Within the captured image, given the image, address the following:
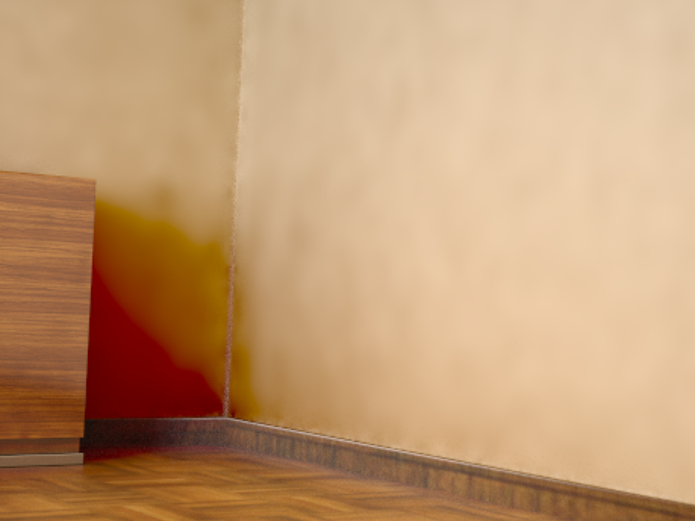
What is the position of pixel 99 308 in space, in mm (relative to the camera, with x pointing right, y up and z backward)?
(-875, -168, -4674)

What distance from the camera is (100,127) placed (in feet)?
15.3

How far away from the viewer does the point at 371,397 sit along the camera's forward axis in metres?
4.29

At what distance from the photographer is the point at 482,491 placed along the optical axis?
12.6ft

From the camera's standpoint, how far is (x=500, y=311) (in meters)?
3.83

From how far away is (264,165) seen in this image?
4.86 m

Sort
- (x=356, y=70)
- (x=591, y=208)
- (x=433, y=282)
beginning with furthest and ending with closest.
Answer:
1. (x=356, y=70)
2. (x=433, y=282)
3. (x=591, y=208)

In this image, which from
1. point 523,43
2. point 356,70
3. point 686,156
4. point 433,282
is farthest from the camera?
point 356,70

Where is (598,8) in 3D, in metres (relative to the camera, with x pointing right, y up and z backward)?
(0.66, 0.67, -3.58)

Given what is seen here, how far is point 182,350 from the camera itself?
4.87 metres

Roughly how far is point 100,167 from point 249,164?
574 millimetres

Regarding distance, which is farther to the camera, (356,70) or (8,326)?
(356,70)

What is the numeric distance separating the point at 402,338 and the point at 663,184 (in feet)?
3.60

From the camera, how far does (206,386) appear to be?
493cm

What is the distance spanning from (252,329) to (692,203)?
2.00 metres

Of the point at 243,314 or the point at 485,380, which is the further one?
the point at 243,314

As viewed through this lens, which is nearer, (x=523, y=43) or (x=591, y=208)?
(x=591, y=208)

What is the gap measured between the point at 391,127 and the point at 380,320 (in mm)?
613

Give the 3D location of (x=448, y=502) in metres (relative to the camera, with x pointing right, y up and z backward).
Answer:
(0.28, -0.67, -3.77)

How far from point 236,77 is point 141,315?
0.97 metres

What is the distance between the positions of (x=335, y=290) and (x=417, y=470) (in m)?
0.71

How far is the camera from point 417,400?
13.5ft

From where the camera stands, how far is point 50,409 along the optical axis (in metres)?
4.10
